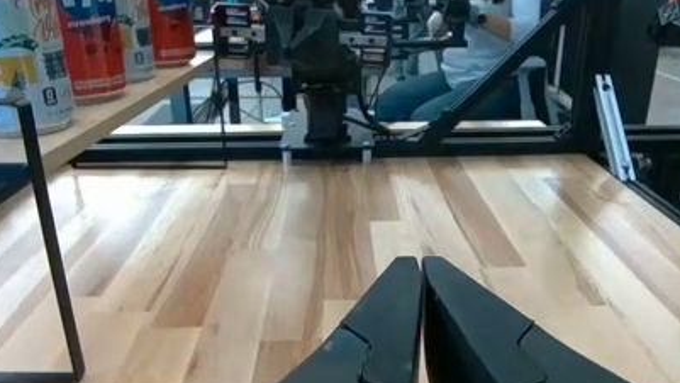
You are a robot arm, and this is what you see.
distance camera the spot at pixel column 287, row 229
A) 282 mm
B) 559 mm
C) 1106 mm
B) 559 mm
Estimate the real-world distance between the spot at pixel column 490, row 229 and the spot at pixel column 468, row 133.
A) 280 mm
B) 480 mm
A) 280 mm
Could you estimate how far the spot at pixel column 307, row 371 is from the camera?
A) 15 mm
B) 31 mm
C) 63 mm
C) 63 mm
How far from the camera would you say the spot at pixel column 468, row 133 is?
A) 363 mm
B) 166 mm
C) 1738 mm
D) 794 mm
D) 794 mm
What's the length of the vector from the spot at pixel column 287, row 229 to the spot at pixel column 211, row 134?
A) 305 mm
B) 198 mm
A) 305 mm
